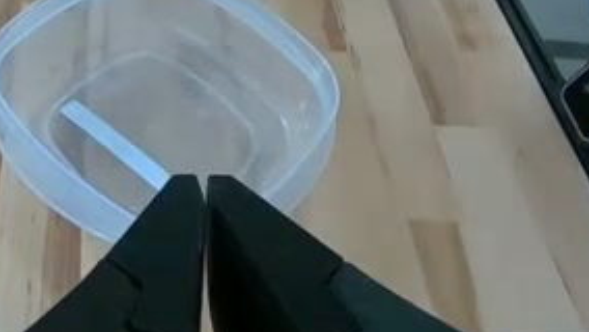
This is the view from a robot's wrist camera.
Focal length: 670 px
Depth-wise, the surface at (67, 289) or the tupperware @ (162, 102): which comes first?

It looks like the surface at (67, 289) is nearer.

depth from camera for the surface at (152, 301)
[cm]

About 6.4 centimeters from the camera.

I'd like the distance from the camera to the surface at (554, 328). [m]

It's 0.398 meters away.

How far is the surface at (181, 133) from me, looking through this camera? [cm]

Roughly 39.0 centimeters from the viewpoint.

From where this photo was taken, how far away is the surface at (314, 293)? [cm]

The depth is 7.0 centimeters.

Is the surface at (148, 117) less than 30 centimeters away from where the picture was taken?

No

